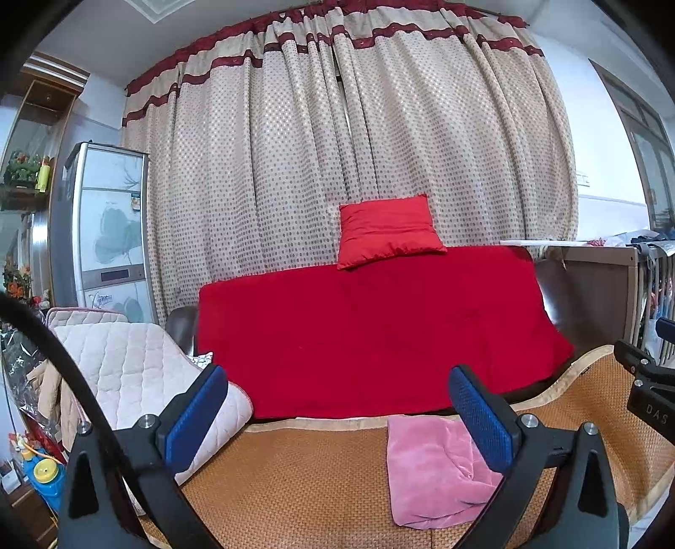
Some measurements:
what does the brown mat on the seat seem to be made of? it looks like woven straw, rattan or a similar material.
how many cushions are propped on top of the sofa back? just one
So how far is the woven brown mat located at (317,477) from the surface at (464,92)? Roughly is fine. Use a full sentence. The straight-line distance between the woven brown mat located at (317,477) and the surface at (464,92) is 65 inches.
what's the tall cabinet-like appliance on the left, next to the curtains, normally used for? it looks like a fridge, so it's for keeping food and drinks cold.
